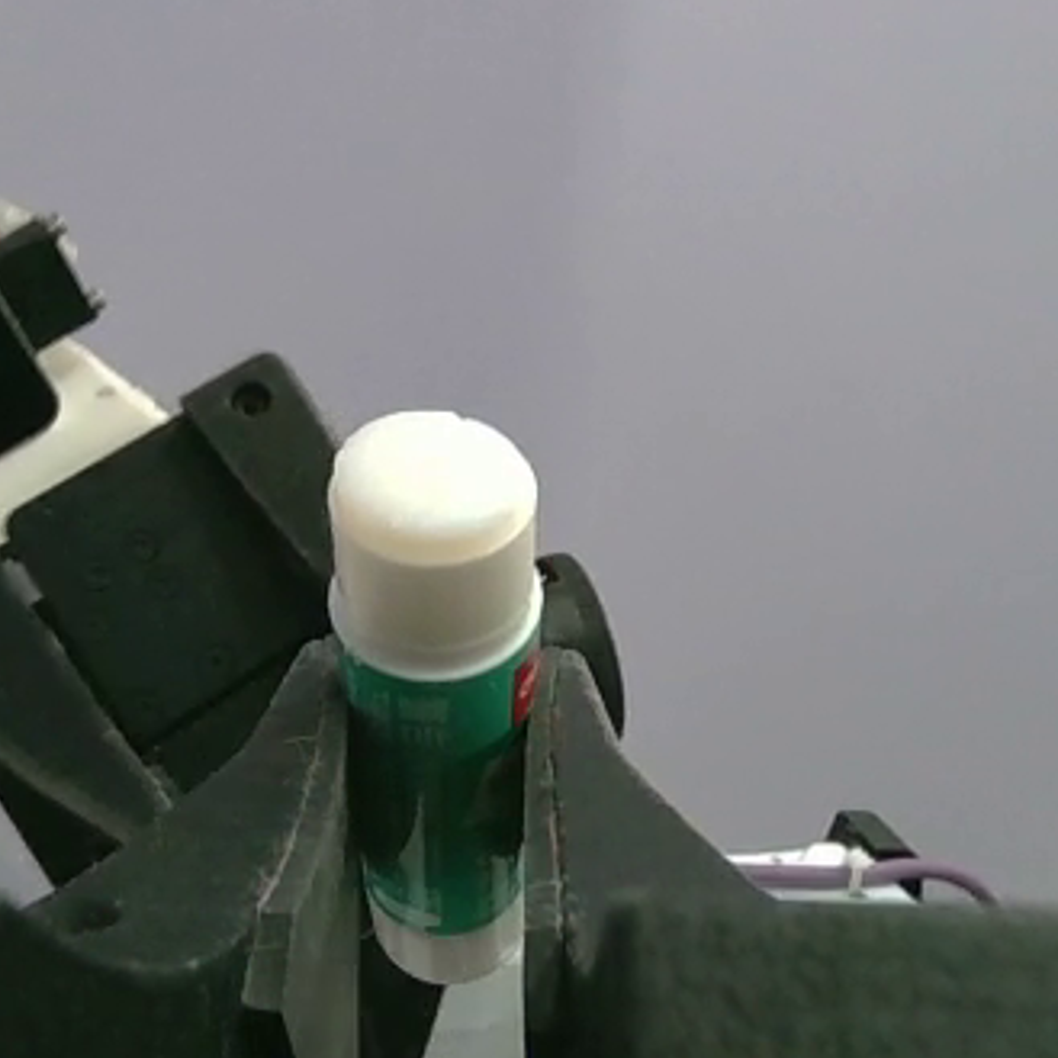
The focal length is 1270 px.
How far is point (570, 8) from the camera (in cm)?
76.4
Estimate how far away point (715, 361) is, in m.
0.771
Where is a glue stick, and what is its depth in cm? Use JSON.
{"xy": [432, 493], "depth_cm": 10.6}
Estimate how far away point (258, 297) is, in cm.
79.5
